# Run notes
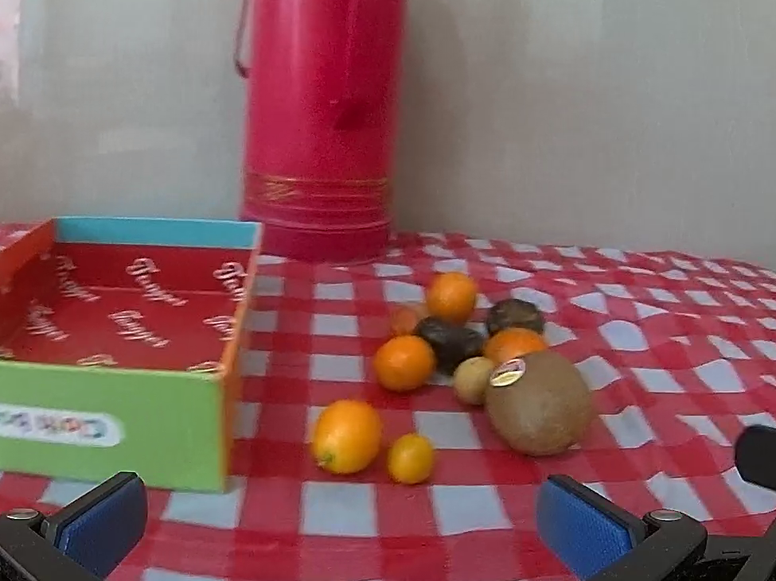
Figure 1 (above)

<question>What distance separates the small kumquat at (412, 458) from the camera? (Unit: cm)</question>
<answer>25.5 centimeters</answer>
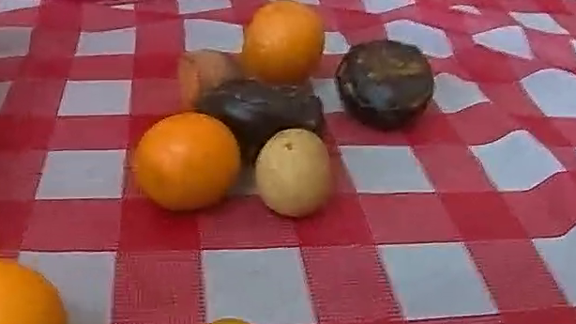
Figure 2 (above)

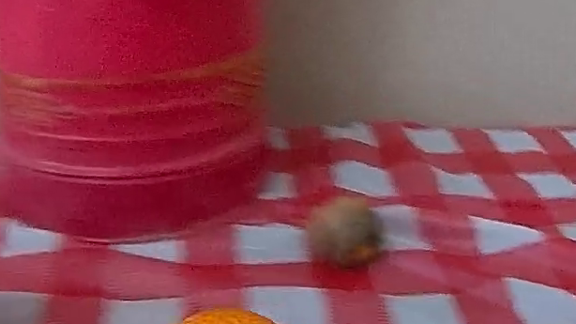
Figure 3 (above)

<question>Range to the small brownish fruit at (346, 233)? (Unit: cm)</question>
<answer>29.2 centimeters</answer>
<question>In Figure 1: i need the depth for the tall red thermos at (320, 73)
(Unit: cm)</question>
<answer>46.3 centimeters</answer>
